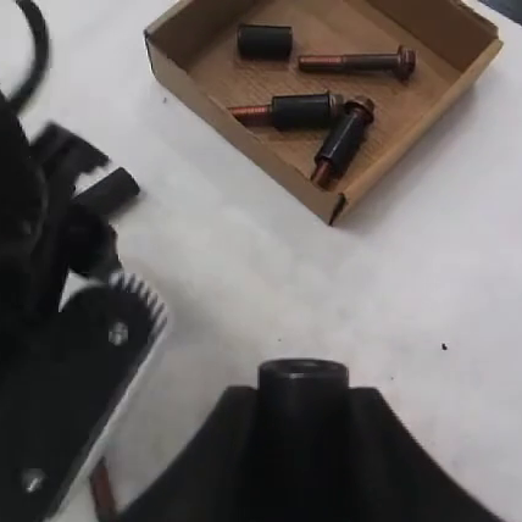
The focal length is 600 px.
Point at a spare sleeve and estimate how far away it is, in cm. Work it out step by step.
Position in the image: (264, 40)
Opposite edges: (236, 41), (291, 44)
Size in pixels = √((291 − 236)² + (44 − 41)²) = 55 px
Physical size ≈ 3.4 cm
Distance = focal length × physical size / size in pixels = 600 × 3.4 / 55 = 37.1 cm
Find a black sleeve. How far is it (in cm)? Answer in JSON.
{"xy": [301, 470], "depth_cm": 10.5}
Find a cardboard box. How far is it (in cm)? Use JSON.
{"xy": [414, 134], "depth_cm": 33.2}
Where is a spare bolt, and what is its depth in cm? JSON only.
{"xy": [359, 60], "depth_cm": 38.3}
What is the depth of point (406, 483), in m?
0.081
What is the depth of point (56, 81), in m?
0.367
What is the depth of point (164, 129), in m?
0.363
